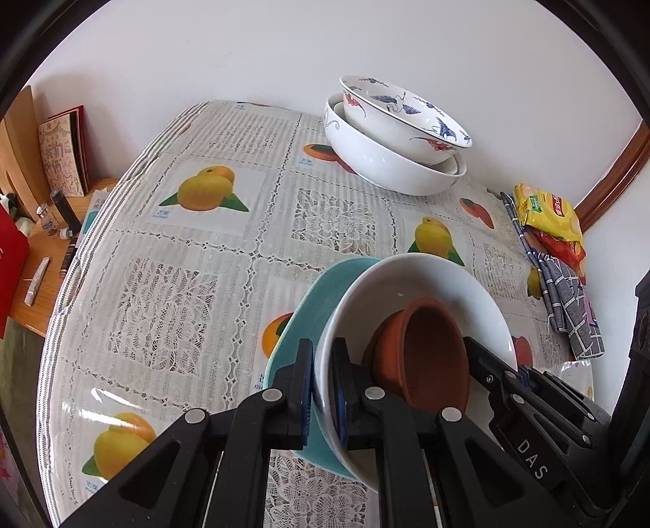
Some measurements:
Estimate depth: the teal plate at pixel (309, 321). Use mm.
roughly 146 mm
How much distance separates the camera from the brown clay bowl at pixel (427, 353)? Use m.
roughly 0.125 m
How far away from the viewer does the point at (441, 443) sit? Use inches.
roughly 2.3 in
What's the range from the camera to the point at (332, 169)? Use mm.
roughly 277 mm
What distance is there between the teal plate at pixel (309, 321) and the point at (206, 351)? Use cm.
roughly 7.4 cm
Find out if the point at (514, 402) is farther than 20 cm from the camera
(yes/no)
no
